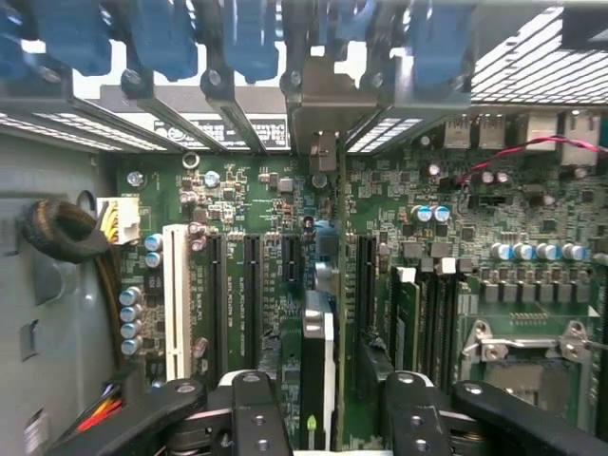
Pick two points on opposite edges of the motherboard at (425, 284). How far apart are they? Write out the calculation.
Physical size ≈ 26.8 cm
Edges: (122, 311), (600, 270)
Size in the image = √((600 - 122)² + (311 - 270)²) = 480 px
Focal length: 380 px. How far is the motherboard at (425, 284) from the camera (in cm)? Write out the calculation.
Depth = focal length × physical size / size in the image = 380 × 26.8 / 480 = 21.2 cm
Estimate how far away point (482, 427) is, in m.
0.09
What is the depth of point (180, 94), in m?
0.20
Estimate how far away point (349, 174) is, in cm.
20.5
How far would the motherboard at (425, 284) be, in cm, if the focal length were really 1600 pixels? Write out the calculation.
Depth = focal length × physical size / size in the image = 1600 × 26.8 / 480 = 89.3 cm
